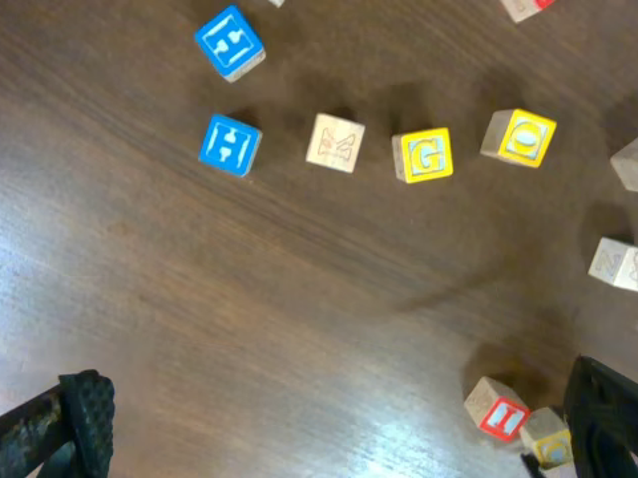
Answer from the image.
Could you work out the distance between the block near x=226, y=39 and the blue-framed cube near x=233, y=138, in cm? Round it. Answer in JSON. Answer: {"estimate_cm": 6}
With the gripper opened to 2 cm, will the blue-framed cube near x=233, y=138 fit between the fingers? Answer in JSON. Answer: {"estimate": false}
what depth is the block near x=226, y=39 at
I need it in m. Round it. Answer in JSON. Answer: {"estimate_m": 0.25}
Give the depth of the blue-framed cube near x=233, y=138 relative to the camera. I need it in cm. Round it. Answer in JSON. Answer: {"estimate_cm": 26}
